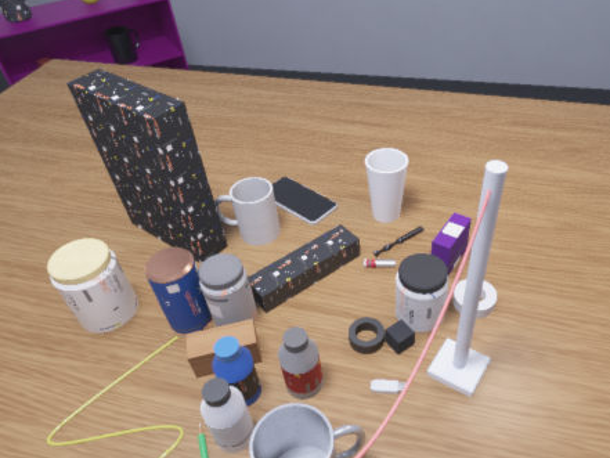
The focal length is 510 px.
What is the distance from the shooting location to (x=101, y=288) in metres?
0.73

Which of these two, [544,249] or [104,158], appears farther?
[104,158]

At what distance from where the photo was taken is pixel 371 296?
0.78 meters

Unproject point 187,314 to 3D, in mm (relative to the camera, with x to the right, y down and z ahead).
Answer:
(-164, 122, 731)

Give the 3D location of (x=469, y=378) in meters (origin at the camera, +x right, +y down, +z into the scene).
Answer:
(0.214, 0.194, 0.635)

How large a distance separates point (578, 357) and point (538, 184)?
1.275 ft

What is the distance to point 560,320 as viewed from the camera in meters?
0.70

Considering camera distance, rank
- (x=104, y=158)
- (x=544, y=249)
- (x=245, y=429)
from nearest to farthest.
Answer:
(x=245, y=429)
(x=544, y=249)
(x=104, y=158)

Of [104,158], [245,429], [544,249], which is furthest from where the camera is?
[104,158]

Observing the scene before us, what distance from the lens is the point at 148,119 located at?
693mm

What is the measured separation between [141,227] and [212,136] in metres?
0.32

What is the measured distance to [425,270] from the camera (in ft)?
2.21

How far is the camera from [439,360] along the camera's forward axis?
66.1 centimetres

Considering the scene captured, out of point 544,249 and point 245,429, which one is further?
point 544,249

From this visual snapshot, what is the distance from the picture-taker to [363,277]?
809 mm

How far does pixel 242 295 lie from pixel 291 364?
140 millimetres

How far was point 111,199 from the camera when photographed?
1035 mm

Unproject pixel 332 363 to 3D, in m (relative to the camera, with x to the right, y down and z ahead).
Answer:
(0.039, 0.186, 0.696)

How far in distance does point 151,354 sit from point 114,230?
31.2cm

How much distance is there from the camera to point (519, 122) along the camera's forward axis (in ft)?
3.61

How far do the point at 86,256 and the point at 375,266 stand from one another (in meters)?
0.42

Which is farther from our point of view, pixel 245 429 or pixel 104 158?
pixel 104 158

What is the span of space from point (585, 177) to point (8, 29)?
1.77 meters
